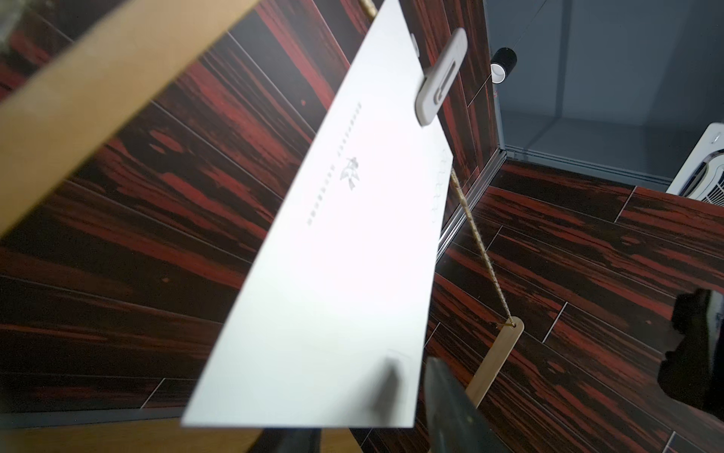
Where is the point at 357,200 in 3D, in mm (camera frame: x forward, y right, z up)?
(72, -4, 8)

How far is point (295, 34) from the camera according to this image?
32.5cm

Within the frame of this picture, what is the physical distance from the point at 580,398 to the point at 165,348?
2.550 feet

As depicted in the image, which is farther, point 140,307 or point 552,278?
point 552,278

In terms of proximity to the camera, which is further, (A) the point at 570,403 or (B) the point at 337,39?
(A) the point at 570,403

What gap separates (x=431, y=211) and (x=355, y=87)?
7.2 cm

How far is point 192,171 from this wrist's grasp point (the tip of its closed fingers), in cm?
33.0

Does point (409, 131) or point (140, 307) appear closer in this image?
point (409, 131)

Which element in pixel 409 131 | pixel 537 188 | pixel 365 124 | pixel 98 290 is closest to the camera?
pixel 365 124

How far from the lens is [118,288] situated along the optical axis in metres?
0.31

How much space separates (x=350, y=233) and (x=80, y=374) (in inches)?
19.04

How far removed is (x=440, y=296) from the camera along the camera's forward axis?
29.55 inches

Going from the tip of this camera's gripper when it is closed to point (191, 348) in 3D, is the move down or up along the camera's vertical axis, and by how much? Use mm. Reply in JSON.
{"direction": "down", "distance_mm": 131}

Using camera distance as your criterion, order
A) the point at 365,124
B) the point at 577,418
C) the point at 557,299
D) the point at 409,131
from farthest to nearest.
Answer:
the point at 557,299
the point at 577,418
the point at 409,131
the point at 365,124

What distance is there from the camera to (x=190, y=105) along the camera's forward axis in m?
0.29

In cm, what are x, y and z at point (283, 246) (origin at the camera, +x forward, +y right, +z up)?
(6.7, -2.3, -0.4)

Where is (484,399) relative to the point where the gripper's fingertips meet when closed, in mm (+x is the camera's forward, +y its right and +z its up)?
(495, 264, -321)

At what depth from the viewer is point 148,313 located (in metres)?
0.35

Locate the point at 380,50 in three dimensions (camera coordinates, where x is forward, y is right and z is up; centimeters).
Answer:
(8.9, 0.3, 5.8)

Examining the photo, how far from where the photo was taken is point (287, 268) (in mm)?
68

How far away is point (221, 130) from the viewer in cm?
31.4

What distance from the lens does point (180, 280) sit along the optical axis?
356mm

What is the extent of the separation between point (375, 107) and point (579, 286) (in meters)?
0.73

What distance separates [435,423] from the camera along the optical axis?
0.235ft

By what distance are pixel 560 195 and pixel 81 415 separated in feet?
3.39

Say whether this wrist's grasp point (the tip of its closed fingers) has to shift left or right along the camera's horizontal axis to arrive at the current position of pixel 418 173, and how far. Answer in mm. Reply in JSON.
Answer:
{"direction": "right", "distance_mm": 22}

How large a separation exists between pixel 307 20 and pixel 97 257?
0.37 m
